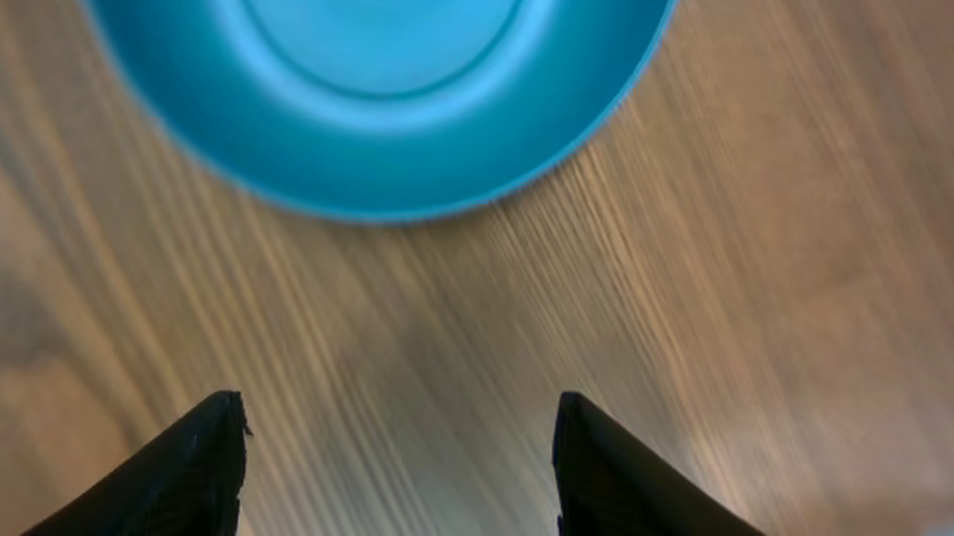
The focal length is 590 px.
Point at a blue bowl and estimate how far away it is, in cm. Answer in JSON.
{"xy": [379, 40], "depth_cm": 23.8}
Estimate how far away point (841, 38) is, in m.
0.237
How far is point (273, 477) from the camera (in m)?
0.269
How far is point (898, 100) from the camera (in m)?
0.241
